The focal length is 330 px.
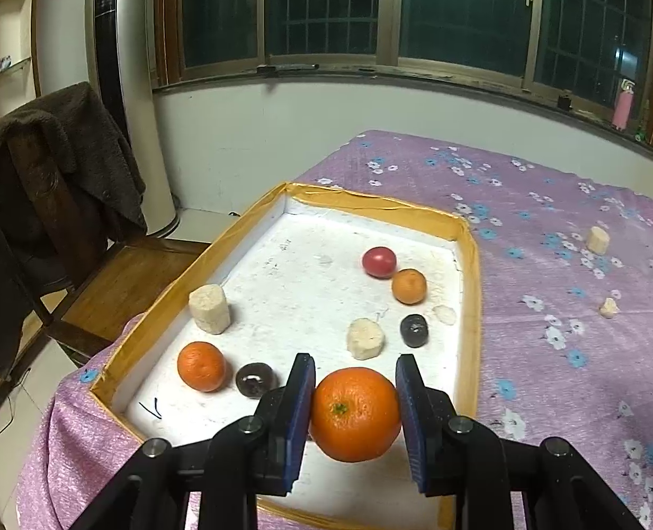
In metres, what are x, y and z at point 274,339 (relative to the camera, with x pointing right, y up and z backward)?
(-0.041, -0.057, -0.247)

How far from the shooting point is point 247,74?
1.337 metres

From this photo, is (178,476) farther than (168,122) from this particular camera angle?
No

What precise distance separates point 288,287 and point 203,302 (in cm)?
8.4

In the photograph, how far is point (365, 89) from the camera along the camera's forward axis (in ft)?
4.034

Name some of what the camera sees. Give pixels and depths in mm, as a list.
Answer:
- upright cream cylinder [209,310]: 227 mm
- green stem scar [339,408]: 96 mm
- dark glossy round fruit [254,379]: 198 mm
- red round fruit [378,262]: 292 mm
- smaller orange fruit [201,366]: 192 mm
- dark fleece jacket [99,145]: 691 mm

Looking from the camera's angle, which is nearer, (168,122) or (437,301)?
(437,301)

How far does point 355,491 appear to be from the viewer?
0.156 m

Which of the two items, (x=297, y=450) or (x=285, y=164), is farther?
(x=285, y=164)

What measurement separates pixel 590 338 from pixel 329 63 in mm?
1493

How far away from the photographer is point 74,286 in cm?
69.8

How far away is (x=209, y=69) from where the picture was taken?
1484mm

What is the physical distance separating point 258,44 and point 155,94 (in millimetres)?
740

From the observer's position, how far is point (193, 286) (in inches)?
10.11

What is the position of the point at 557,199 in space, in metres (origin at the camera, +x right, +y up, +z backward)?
(0.412, 0.123, -0.473)

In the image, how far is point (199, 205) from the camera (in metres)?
1.976

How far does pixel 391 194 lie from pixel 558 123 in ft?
3.535

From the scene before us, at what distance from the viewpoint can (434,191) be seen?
468mm
